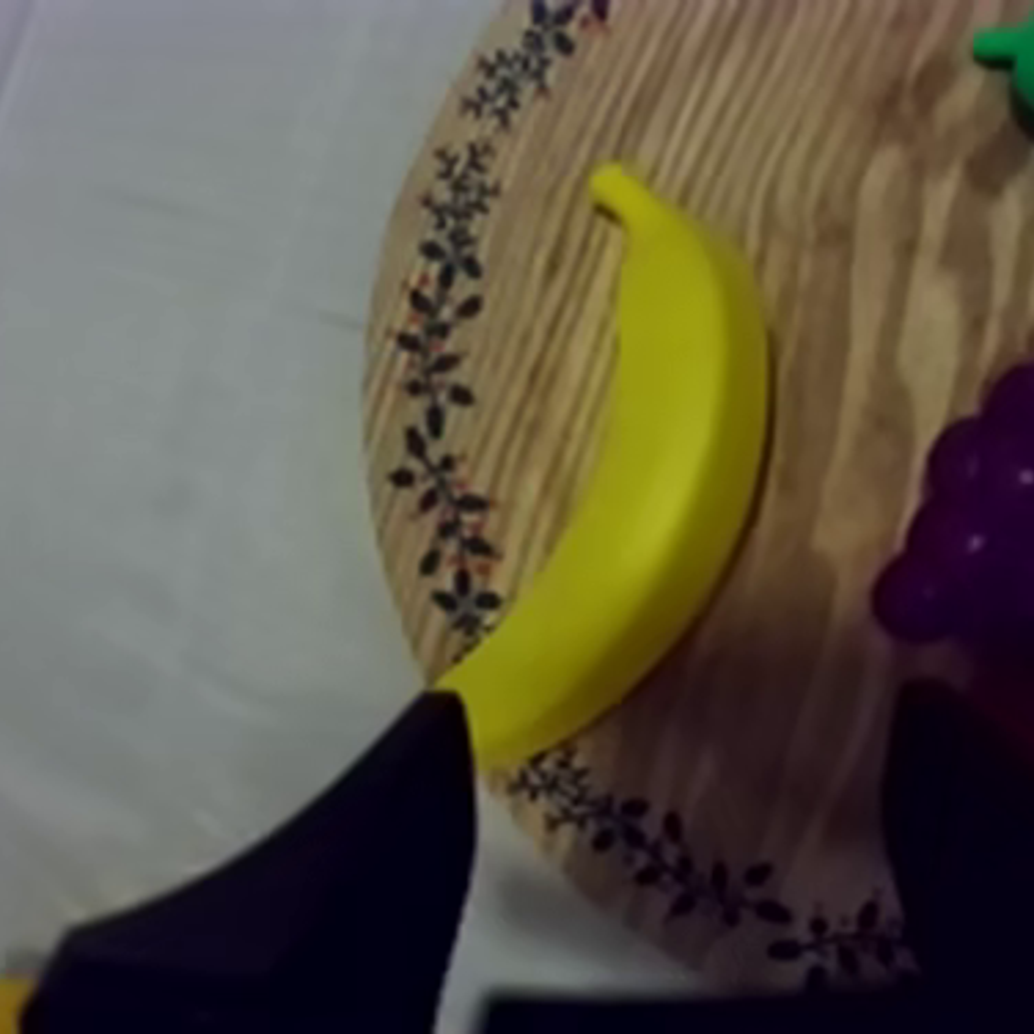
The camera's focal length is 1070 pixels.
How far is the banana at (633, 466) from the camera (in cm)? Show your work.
Real span ≈ 12.8 cm
Endpoints: (551, 743), (705, 229)
Apparent span = √((705 − 551)² + (743 − 229)²) = 537 px
Distance from the camera = focal length × real span ÷ apparent span = 1070 × 12.8 ÷ 537 = 25.5 cm
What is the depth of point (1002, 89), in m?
0.244
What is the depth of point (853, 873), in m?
0.250
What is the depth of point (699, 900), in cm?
25.9
